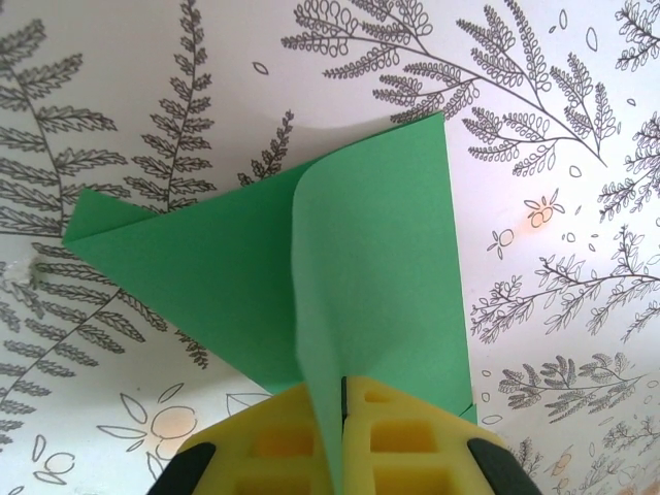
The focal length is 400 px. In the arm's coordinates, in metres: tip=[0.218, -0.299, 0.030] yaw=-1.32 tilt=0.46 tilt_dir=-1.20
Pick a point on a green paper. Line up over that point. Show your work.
Green paper: at (382, 237)
Where the gripper would land: (328, 376)
Error right in the picture ≈ 0.019 m
Error up in the picture ≈ 0.031 m
Picture right, in the arm's axes = (cos(yaw), sin(yaw)) = (cos(-1.32), sin(-1.32)) = (0.248, -0.969)
Picture up, in the arm's axes = (-sin(yaw), cos(yaw)) = (0.969, 0.248)
Move = error right * picture right + error up * picture up = 0.019 * (0.248, -0.969) + 0.031 * (0.969, 0.248) = (0.035, -0.011) m
Goal = tip + move = (0.218, -0.299) + (0.035, -0.011) = (0.253, -0.310) m
Length of the move = sqrt(0.035^2 + (-0.011)^2) = 0.037 m
Lined up before moving (within 0.02 m)? 0.037 >= 0.02, so no
